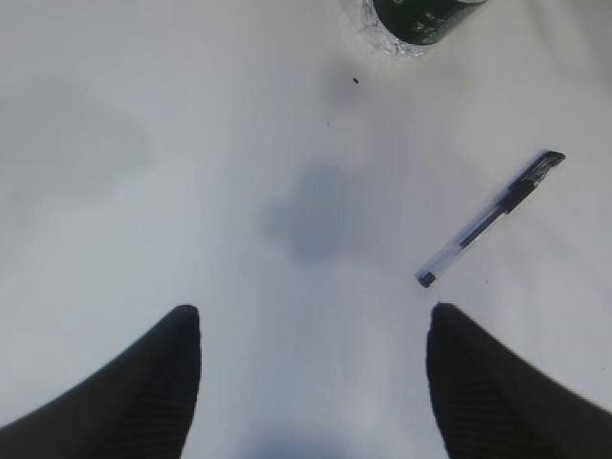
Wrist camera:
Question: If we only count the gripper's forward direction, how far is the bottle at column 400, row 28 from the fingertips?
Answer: About 21 centimetres.

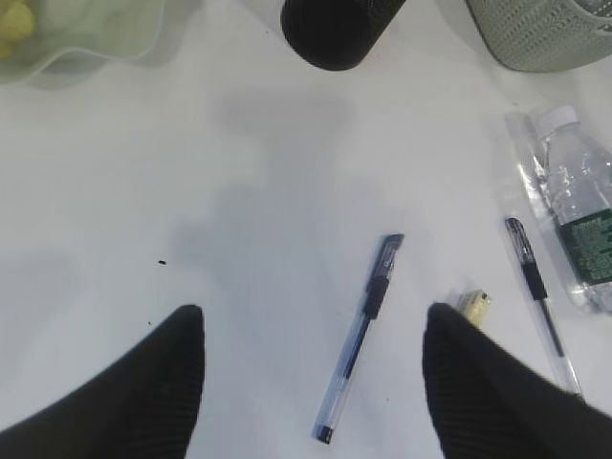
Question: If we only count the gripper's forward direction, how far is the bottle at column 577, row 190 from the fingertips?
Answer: About 27 centimetres.

